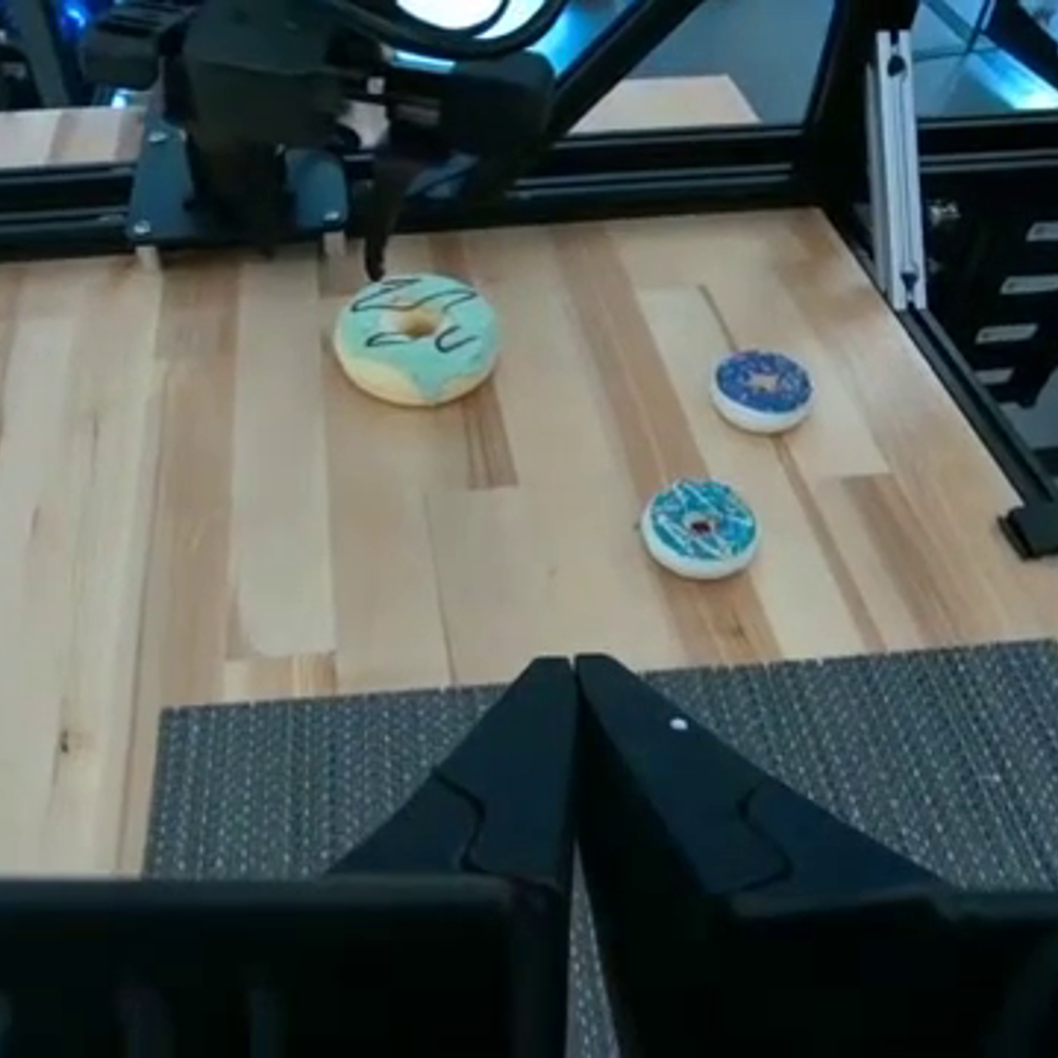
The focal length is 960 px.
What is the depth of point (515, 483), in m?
0.442
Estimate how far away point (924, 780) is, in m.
0.347
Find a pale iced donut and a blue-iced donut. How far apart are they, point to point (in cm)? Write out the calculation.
Pale iced donut: at (415, 327), depth: about 47.3 cm
Blue-iced donut: at (697, 518), depth: about 41.1 cm
Difference across the image: about 15.9 cm
Depth difference = 47.3 - 41.1 = 6.2 cm
Distance = sqrt(difference across the image^2 + depth difference^2) = sqrt(15.9^2 + 6.2^2) = 17.1 cm
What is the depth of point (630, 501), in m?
0.436
